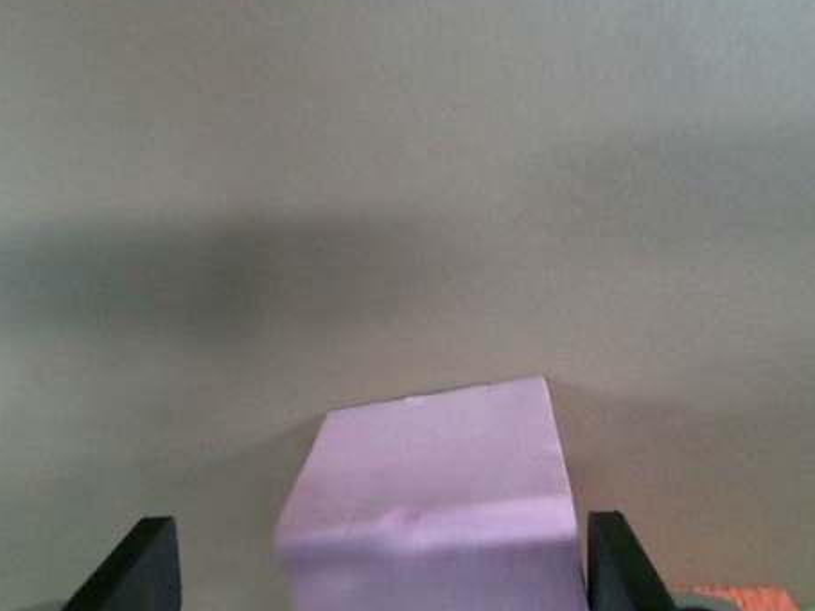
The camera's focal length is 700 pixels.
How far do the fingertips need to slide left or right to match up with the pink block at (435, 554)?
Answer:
1.1 centimeters to the right.
